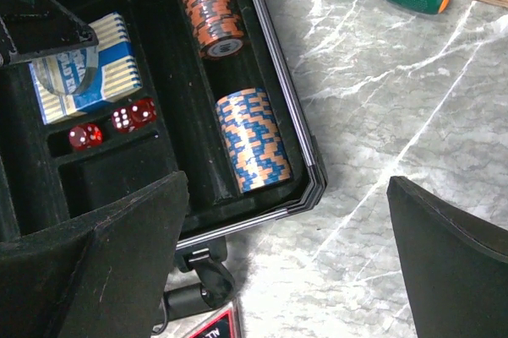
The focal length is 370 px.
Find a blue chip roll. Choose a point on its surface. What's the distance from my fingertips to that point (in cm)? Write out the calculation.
Where the fingertips would meet: pixel (285, 182), depth ≈ 14.9 cm
Blue chip roll: pixel (254, 144), depth ≈ 24.7 cm
Forward = object depth - fingertip depth = 24.7 - 14.9 = 9.8 cm
Right of the fingertips ≈ -2.5 cm
Down from the fingertips ≈ -1.3 cm
Total distance = √(forward² + right² + down²) = √(9.8² + (-2.5)² + (-1.3)²) = 10.2 cm
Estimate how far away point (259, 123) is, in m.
0.25
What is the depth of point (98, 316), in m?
0.09
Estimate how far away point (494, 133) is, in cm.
26.7
